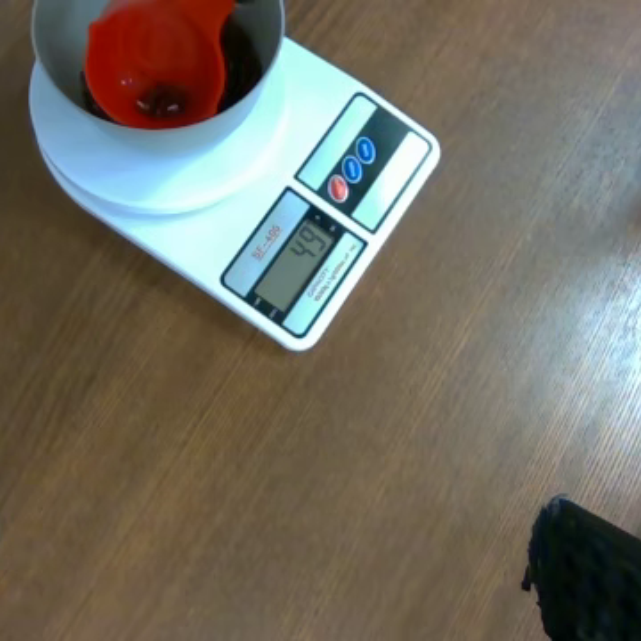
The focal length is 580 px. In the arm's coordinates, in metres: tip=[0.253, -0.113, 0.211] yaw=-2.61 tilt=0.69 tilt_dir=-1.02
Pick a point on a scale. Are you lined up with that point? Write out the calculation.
Scale: at (264, 210)
Going straight down, the gripper lands at: (274, 478)
Gap right in the image ≈ -0.006 m
Gap up in the image ≈ 0.144 m
Image right, in the arm's axes = (cos(yaw), sin(yaw)) = (cos(-2.61), sin(-2.61)) = (-0.862, -0.507)
Image up, in the arm's axes = (-sin(yaw), cos(yaw)) = (0.507, -0.862)
Move = gap right × image right + gap up × image up = -0.006 × (-0.862, -0.507) + 0.144 × (0.507, -0.862) = (0.078, -0.121) m
New position = tip + move = (0.253, -0.113) + (0.078, -0.121) = (0.331, -0.234) m
Length of the move = √(0.078² + (-0.121)²) = 0.144 m
Lined up (within 0.02 m)? 0.144 ≥ 0.02, so no
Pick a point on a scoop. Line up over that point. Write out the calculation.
Scoop: at (154, 61)
Going straight down, the gripper lands at: (274, 478)
Gap right in the image ≈ -0.051 m
Gap up in the image ≈ 0.177 m
Image right, in the arm's axes = (cos(yaw), sin(yaw)) = (cos(-2.61), sin(-2.61)) = (-0.862, -0.507)
Image up, in the arm's axes = (-sin(yaw), cos(yaw)) = (0.507, -0.862)
Move = gap right × image right + gap up × image up = -0.051 × (-0.862, -0.507) + 0.177 × (0.507, -0.862) = (0.134, -0.127) m
New position = tip + move = (0.253, -0.113) + (0.134, -0.127) = (0.387, -0.240) m
Length of the move = √(0.134² + (-0.127)²) = 0.185 m
Already lined up (within 0.02 m)? 0.185 ≥ 0.02, so no
